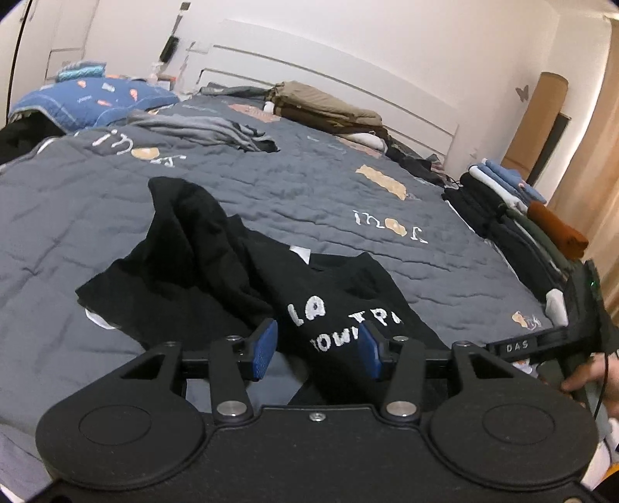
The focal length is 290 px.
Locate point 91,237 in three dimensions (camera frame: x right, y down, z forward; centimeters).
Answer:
(-26.3, -2.1, 26.3)

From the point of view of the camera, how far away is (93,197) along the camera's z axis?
12.46 inches

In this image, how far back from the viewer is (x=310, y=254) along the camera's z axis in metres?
0.40

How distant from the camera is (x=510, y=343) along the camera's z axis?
21.4cm

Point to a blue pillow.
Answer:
[89,101]

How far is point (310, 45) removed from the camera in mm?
1418

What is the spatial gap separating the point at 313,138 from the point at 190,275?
1.03 m

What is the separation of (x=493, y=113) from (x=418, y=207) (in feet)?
5.29

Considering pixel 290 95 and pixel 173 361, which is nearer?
pixel 173 361

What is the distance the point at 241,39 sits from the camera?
4.474 ft

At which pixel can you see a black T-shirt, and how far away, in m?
[217, 279], 0.252 m

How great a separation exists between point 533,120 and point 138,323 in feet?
8.03

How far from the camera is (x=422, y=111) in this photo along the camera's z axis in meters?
1.68

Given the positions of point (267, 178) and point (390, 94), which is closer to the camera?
point (267, 178)

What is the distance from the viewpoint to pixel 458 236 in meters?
0.78

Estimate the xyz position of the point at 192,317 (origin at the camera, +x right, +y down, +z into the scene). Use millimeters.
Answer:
(-110, 55, 235)

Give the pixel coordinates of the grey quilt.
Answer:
(77, 201)

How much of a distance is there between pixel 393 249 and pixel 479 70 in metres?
1.95

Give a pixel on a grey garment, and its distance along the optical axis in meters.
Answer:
[209, 130], 0.636 meters

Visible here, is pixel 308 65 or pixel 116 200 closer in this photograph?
pixel 116 200

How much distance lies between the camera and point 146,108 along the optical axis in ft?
2.63
